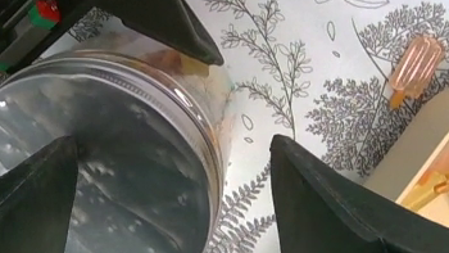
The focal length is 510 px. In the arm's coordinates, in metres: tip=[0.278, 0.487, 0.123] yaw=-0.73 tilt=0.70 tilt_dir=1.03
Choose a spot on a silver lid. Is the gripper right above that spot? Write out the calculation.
Silver lid: pixel (146, 200)
Where the gripper would land: (172, 148)
Gap right in the picture ≈ -0.008 m
Gap up in the picture ≈ -0.017 m
Picture right, in the arm's axes = (cos(yaw), sin(yaw)) = (cos(-0.73), sin(-0.73)) = (0.745, -0.667)
Picture up, in the arm's axes = (-sin(yaw), cos(yaw)) = (0.667, 0.745)
Move = gap right × picture right + gap up × picture up = -0.008 × (0.745, -0.667) + (-0.017) × (0.667, 0.745) = (-0.017, -0.007) m
Target = tip + move = (0.278, 0.487) + (-0.017, -0.007) = (0.261, 0.480) m
Distance to move = √((-0.017)² + (-0.007)²) = 0.018 m
Lined up (within 0.02 m)? 0.018 < 0.02, so yes
